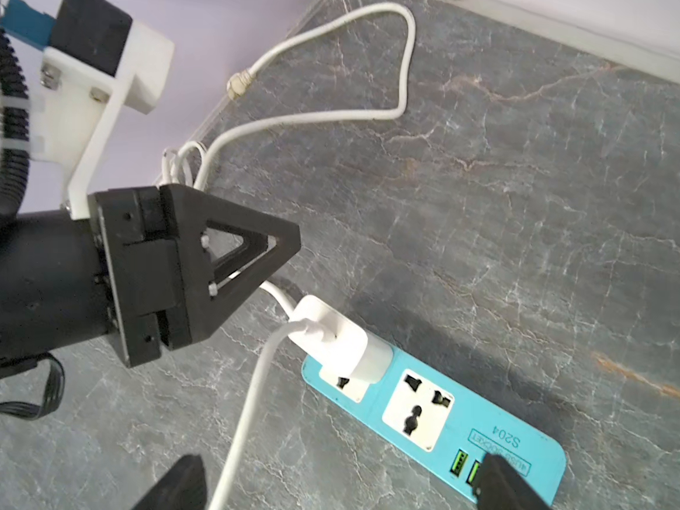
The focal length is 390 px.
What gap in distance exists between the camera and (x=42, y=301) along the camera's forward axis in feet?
0.449

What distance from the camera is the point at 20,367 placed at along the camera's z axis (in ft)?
0.455

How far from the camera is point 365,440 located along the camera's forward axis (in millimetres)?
261

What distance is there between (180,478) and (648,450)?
0.808 feet

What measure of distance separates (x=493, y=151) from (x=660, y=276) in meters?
0.132

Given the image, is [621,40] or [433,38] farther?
[433,38]

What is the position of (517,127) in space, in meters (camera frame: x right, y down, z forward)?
(0.137, -0.091, 0.306)

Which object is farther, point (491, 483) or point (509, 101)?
point (509, 101)

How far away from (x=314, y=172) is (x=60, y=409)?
0.304 meters

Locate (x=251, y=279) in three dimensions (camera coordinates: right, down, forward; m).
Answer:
(-0.043, 0.011, 0.191)

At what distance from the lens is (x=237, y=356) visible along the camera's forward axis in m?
0.312

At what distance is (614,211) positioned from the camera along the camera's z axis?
10.36 inches

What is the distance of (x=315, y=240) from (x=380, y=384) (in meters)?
0.130

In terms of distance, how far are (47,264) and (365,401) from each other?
17.7cm

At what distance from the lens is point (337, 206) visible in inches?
13.11

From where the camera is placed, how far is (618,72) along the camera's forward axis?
0.296 m

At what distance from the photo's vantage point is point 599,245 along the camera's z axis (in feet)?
0.848

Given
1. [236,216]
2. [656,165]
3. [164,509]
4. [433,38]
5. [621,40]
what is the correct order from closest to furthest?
[164,509] < [236,216] < [656,165] < [621,40] < [433,38]

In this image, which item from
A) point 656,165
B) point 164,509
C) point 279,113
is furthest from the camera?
point 279,113

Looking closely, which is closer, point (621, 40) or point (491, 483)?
point (491, 483)

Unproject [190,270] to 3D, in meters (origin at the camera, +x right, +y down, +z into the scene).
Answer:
(-0.061, 0.006, 0.159)

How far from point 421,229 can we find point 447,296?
0.175ft

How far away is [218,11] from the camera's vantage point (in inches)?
15.97
